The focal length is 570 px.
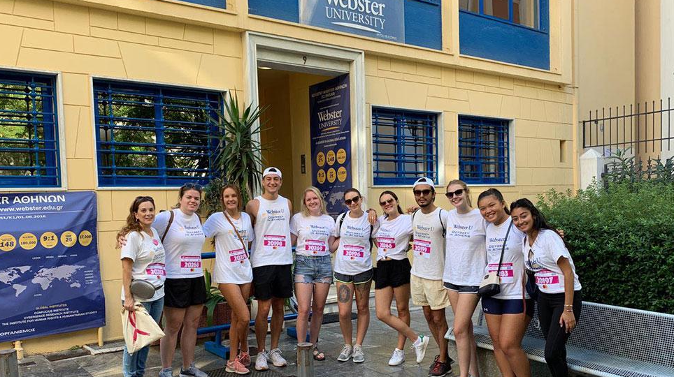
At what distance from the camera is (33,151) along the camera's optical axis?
264 inches

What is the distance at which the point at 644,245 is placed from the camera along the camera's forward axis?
191 inches

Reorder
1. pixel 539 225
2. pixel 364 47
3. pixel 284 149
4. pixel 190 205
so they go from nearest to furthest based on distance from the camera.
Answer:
pixel 539 225
pixel 190 205
pixel 364 47
pixel 284 149

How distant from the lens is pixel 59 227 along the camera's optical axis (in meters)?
6.56

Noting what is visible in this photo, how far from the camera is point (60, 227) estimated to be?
6.57 meters

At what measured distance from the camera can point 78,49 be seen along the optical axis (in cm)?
690

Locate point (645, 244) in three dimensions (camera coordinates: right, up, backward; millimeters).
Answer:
(2590, -467, -4826)

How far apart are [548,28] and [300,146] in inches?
266

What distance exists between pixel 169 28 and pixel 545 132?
8959 mm

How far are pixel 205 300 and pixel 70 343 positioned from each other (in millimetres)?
2398

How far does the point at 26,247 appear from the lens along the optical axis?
632cm

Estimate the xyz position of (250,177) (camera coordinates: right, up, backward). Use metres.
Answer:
(-1.17, 0.15, -7.70)

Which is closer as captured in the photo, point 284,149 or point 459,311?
point 459,311

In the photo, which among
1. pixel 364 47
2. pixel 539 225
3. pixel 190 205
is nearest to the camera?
pixel 539 225

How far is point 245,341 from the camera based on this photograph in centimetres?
566

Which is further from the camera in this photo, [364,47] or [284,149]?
[284,149]

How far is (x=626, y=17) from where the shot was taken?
16684 millimetres

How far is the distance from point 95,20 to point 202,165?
2348 mm

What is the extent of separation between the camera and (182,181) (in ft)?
25.7

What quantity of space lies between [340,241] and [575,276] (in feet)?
7.75

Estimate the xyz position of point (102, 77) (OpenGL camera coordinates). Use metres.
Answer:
(-2.94, 1.40, -7.05)

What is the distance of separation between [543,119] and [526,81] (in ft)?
3.38

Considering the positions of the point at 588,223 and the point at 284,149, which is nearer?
the point at 588,223
